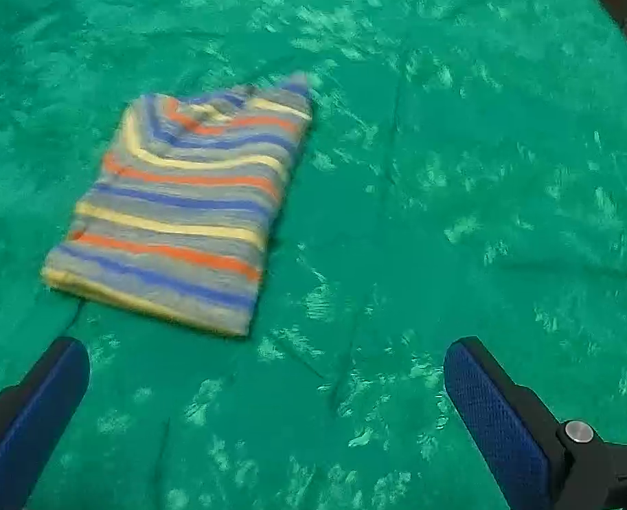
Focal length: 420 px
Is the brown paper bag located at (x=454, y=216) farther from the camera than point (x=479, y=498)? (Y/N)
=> Not in the image
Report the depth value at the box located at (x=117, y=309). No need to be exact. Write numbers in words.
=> No box visible
